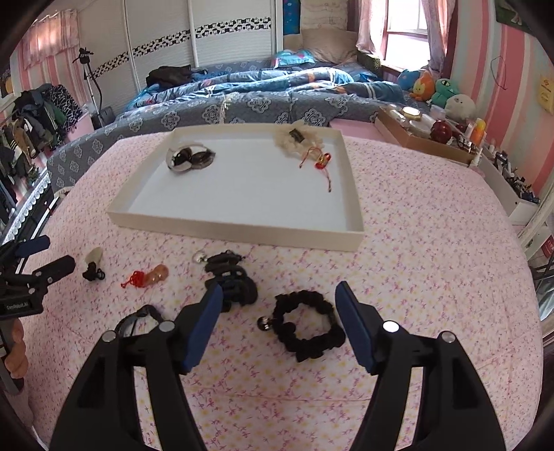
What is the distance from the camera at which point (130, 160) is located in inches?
14.59

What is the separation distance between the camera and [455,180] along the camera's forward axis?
0.321 meters

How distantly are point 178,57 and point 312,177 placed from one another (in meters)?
2.862

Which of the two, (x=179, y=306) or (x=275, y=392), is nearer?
(x=275, y=392)

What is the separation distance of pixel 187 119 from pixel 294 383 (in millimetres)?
835

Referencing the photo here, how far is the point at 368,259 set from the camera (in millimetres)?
220

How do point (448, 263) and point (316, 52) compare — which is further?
point (316, 52)

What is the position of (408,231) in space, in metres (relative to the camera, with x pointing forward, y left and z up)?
(0.243, -0.172, -0.005)

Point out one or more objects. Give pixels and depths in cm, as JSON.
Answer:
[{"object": "black scrunchie", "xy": [308, 324], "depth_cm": 17.8}]

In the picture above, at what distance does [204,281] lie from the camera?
0.674ft

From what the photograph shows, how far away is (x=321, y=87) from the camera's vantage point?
3.494ft

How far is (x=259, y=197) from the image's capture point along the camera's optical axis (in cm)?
28.0

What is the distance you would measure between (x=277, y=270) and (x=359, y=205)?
114mm

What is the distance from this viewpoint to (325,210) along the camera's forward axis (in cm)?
26.6

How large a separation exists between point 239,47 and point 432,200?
2.650 m

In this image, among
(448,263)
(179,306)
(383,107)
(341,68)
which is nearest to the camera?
(179,306)

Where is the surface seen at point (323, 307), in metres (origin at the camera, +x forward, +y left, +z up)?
(0.180, -0.041, -0.071)

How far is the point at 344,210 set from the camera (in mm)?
263
